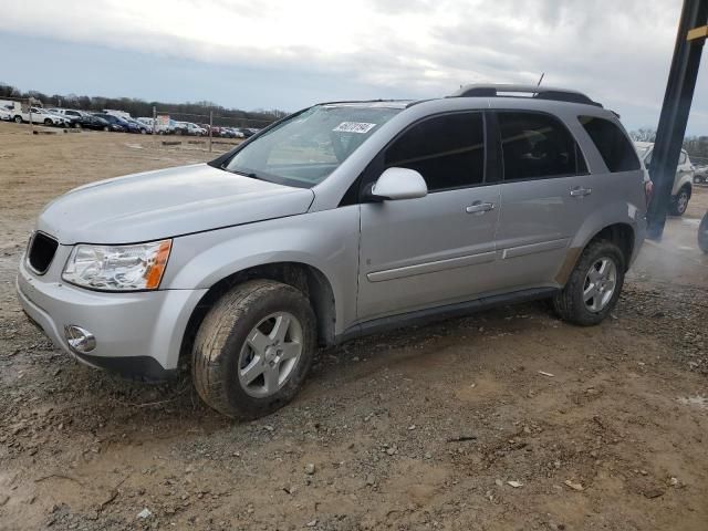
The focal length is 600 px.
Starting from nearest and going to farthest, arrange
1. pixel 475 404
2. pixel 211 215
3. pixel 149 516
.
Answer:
pixel 149 516 → pixel 211 215 → pixel 475 404

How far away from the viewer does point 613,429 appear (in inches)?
133

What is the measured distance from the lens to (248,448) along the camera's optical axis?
3.02 metres

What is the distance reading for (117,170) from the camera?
14.7 metres

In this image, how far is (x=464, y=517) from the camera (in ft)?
8.53

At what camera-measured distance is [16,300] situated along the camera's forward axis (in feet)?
15.6

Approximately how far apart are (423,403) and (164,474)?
1.50 m

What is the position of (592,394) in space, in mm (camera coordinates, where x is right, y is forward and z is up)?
(1514, 3830, -818)

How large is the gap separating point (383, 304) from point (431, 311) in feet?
1.39

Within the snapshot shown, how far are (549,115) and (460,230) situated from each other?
1.33 meters

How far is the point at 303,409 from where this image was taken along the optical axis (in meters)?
3.41

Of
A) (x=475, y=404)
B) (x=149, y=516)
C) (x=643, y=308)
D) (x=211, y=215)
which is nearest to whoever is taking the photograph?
(x=149, y=516)

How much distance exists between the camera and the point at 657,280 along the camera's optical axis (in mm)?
6887

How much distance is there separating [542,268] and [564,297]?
50cm

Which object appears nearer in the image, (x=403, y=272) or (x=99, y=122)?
(x=403, y=272)

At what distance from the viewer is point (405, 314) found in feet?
12.6

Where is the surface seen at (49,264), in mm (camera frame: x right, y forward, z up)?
(-1550, 3068, 3)

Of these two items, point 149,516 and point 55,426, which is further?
point 55,426

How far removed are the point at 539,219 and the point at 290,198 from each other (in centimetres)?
199

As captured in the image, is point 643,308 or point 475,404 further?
point 643,308

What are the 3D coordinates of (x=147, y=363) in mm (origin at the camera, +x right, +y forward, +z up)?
(-985, 2881, -468)

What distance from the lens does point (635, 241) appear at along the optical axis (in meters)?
5.06

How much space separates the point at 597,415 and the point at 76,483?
2.81 metres
